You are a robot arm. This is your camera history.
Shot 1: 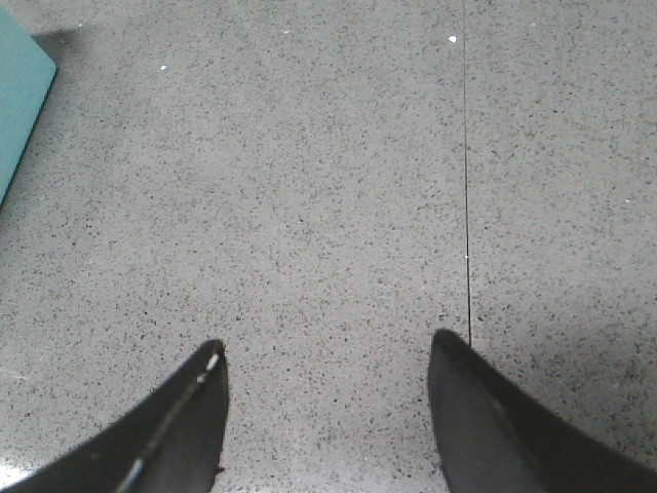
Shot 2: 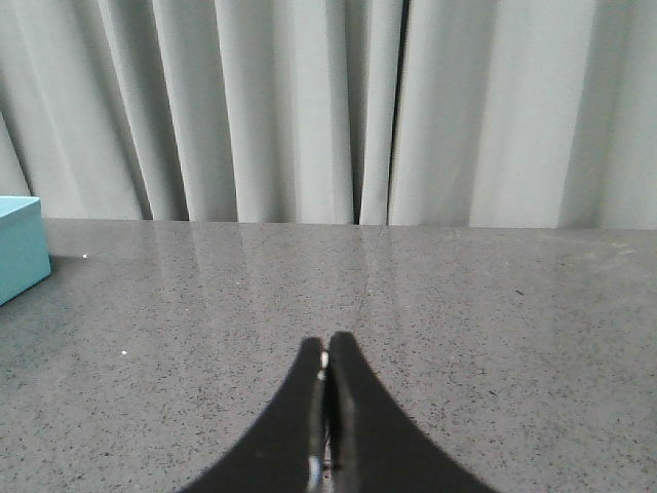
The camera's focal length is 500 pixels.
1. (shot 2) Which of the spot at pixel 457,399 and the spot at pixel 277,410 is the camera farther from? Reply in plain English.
The spot at pixel 457,399 lies farther out.
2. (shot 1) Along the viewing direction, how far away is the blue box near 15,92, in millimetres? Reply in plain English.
About 480 millimetres from the camera.
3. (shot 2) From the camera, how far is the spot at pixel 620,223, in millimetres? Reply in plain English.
Looks like 711 millimetres.
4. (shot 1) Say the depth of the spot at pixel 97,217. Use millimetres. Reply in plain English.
Looks like 437 millimetres.
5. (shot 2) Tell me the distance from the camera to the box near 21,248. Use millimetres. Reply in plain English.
It's about 601 millimetres away.
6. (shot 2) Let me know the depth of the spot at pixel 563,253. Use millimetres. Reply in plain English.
I'd say 634 millimetres.
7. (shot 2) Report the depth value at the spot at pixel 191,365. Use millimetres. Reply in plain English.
Roughly 468 millimetres from the viewpoint.
